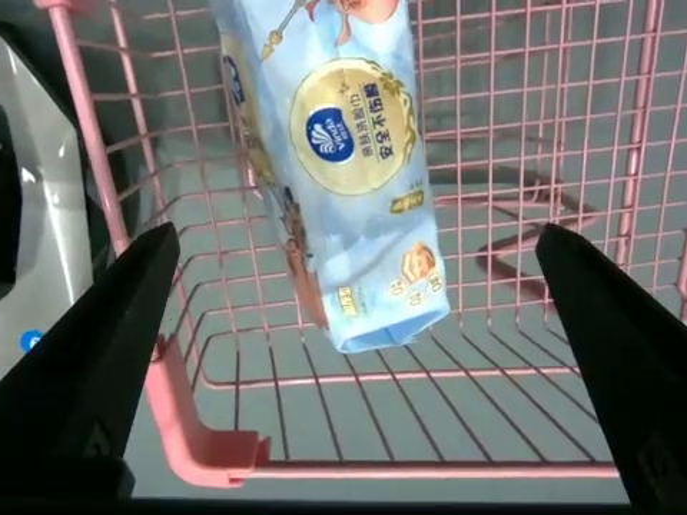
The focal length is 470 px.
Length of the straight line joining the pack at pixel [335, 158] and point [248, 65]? 56 mm
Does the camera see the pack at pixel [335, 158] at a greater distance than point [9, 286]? no
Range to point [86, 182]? 736 mm
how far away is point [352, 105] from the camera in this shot 200 mm
